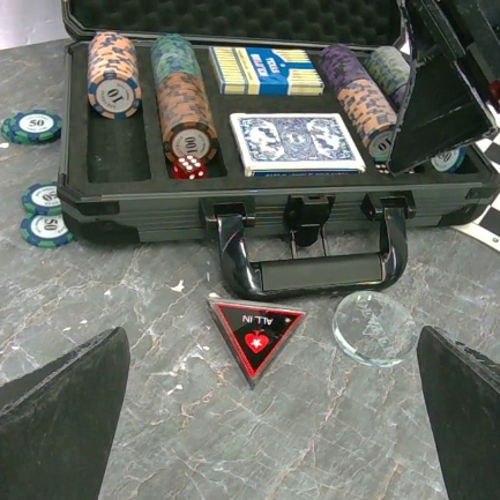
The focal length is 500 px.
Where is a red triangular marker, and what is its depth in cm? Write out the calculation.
Position in the image: (256, 326)
Endpoints: (208, 300), (279, 350)
Size in the image = √((279 - 208)² + (350 - 300)²) = 87 px
Physical size ≈ 5.7 cm
Distance = focal length × physical size / size in the image = 500 × 5.7 / 87 = 32.8 cm
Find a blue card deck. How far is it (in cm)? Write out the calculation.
Position in the image: (291, 143)
Endpoints: (237, 144), (356, 144)
Size in the image = 356 - 237 = 119 px
Physical size ≈ 9.1 cm
Distance = focal length × physical size / size in the image = 500 × 9.1 / 119 = 38.2 cm
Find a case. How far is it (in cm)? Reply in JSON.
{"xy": [127, 204], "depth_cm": 31.8}
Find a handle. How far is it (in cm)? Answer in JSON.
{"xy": [270, 280], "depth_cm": 33.3}
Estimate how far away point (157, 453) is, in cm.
26.8
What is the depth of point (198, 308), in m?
0.333
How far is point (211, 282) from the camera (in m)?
0.348
